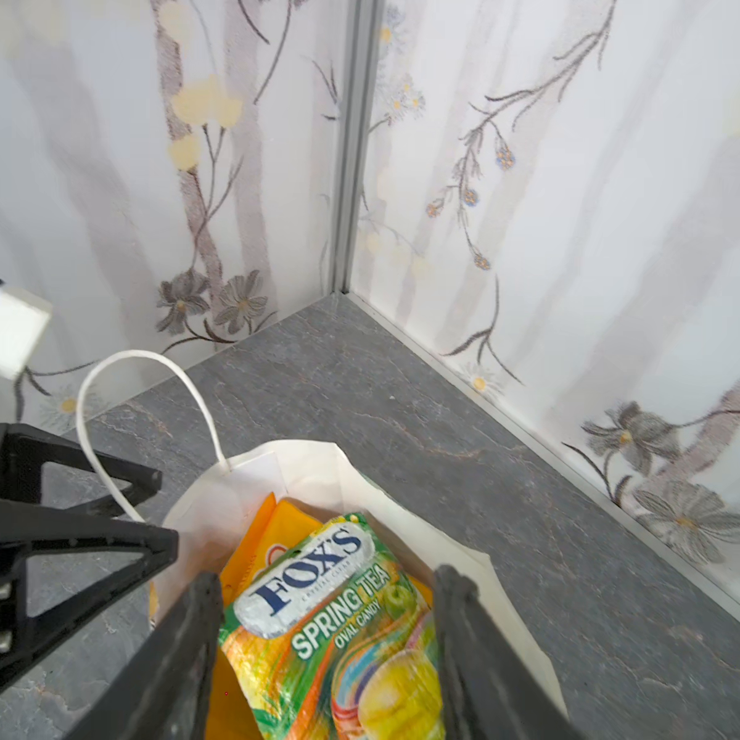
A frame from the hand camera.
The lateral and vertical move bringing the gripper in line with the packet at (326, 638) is 0.1 inches right and 5.0 inches down.
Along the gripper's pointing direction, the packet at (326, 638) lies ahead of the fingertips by 2.6 inches.
